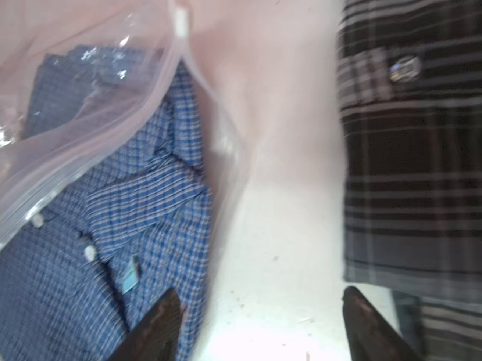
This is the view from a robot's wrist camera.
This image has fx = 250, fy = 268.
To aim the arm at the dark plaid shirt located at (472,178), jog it 107 millimeters to the right and 24 millimeters up.
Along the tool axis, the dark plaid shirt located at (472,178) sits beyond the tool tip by 48 millimeters.
